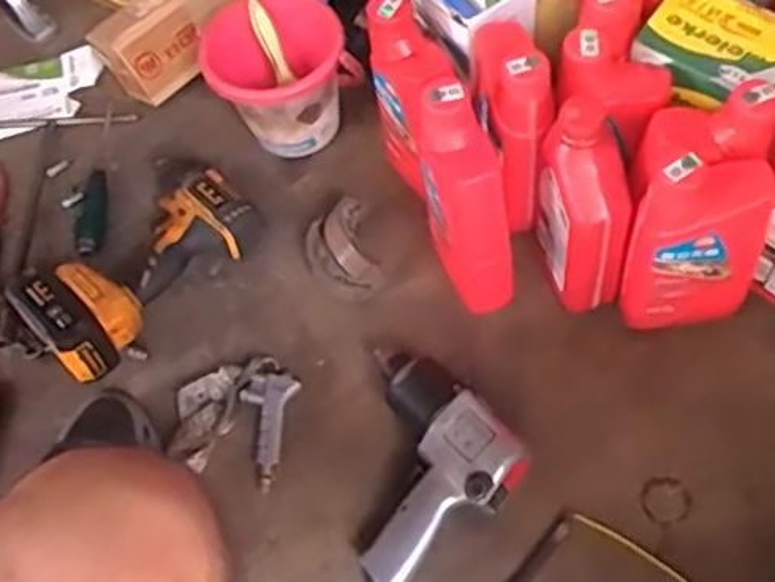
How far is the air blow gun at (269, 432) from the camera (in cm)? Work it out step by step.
Edges: (292, 376), (259, 488)
Actual span ≈ 11.1 cm
Span in the image = √((292 − 259)² + (488 − 376)²) = 117 px
Focal length ≈ 880 px
Distance = focal length × actual span / span in the image = 880 × 11.1 / 117 = 83.5 cm
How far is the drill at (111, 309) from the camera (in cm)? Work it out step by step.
Edges: (27, 350), (257, 209)
Actual span ≈ 27.2 cm
Span in the image = √((257 − 27)² + (350 − 209)²) = 270 px
Distance = focal length × actual span / span in the image = 880 × 27.2 / 270 = 88.7 cm
